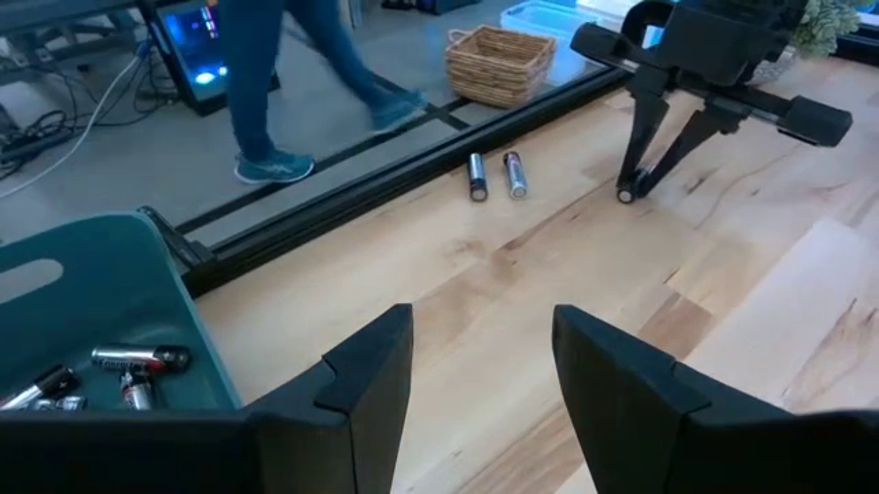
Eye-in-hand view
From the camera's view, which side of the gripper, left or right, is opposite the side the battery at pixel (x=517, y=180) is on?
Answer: Left.
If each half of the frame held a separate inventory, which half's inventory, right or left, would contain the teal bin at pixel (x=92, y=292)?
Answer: Left.
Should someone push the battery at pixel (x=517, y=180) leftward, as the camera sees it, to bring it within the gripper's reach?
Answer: Yes.
